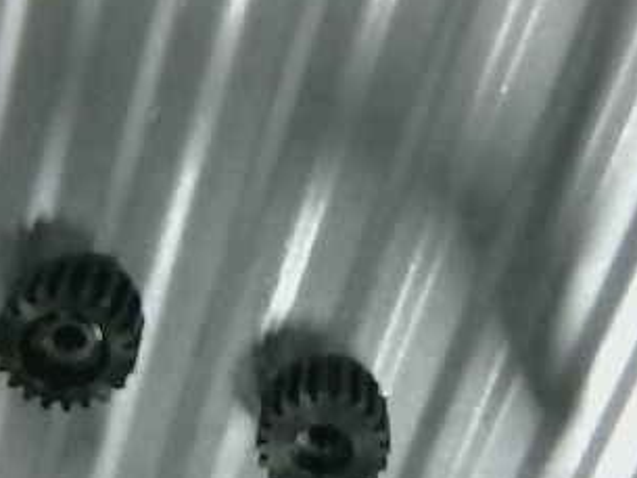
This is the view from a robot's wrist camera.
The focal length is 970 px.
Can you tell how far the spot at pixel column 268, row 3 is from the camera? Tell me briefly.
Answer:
That's 13.8 centimeters.
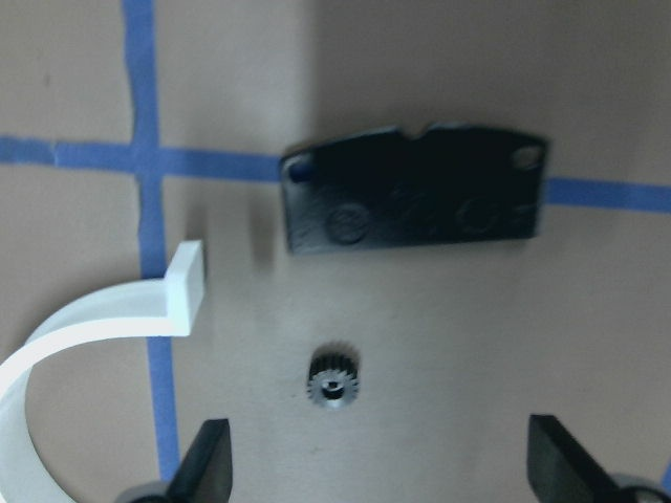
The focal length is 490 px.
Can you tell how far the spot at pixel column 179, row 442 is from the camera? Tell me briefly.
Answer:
That's 23.5 centimeters.
